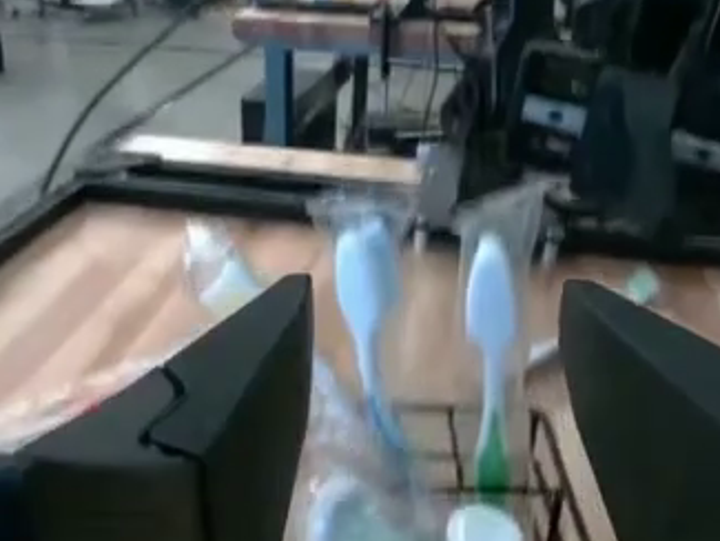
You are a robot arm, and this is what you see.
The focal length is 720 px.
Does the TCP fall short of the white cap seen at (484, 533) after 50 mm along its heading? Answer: Yes.
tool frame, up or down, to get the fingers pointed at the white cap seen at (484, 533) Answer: Down.
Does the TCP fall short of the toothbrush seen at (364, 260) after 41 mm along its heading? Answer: Yes.
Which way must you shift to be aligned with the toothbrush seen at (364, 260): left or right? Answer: left
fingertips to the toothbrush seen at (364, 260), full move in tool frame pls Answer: 13 mm to the left, 26 mm down, 79 mm forward.
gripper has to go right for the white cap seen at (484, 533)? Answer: Yes.
